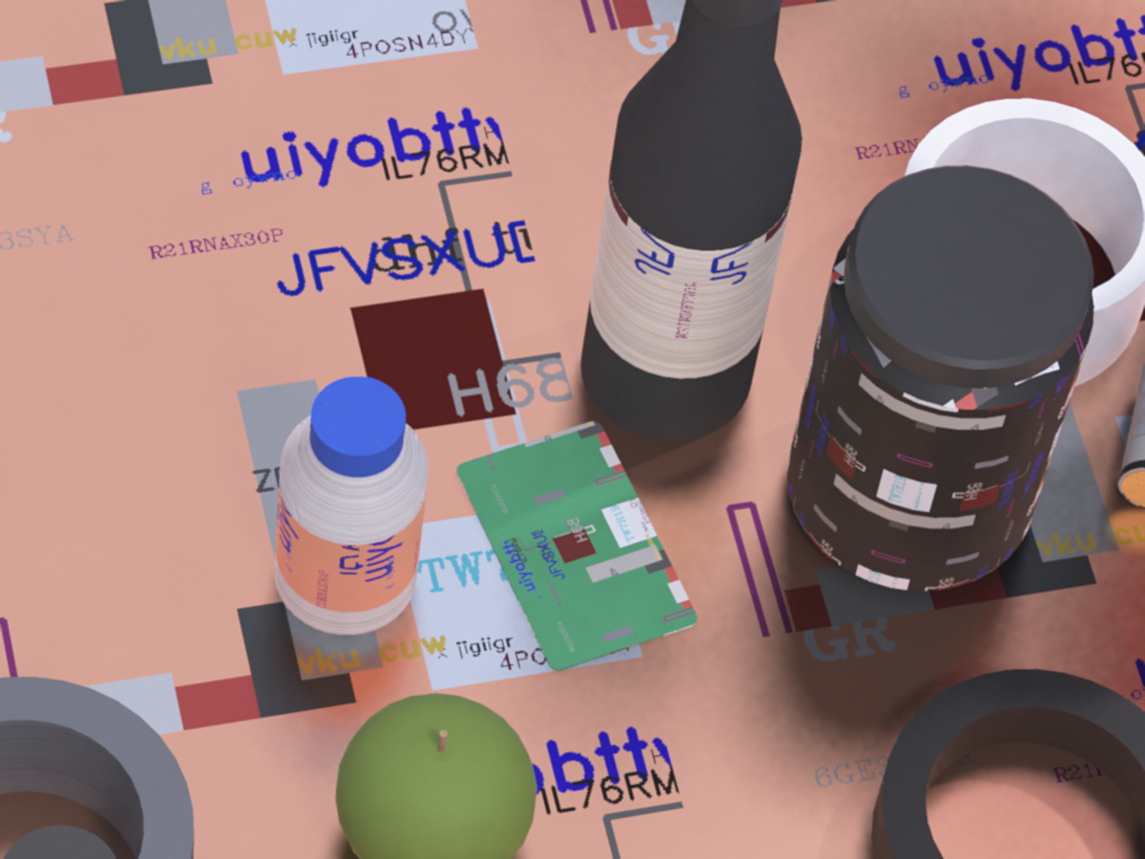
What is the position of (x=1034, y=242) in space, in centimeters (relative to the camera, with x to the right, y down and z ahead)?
(14.7, -5.9, 145.7)

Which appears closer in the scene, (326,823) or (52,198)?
(326,823)

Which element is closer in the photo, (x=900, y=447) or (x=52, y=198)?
(x=900, y=447)

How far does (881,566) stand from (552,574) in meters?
0.110

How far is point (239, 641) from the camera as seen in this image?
151.4 cm

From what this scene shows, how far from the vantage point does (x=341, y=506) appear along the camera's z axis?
145.8 cm

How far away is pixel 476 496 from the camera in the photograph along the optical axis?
5.089 ft

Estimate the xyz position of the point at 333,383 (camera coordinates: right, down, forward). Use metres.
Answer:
(-0.076, -0.015, 1.455)

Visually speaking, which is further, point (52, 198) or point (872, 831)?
point (52, 198)

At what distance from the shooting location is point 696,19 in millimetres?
1407

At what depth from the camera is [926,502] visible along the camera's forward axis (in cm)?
149.2

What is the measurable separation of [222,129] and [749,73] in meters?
0.272

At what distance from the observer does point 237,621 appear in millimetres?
1518

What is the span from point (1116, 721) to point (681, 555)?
0.519 feet

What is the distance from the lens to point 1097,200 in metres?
1.617

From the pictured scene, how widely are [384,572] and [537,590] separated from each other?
0.066 metres

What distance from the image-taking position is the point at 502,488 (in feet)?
5.097
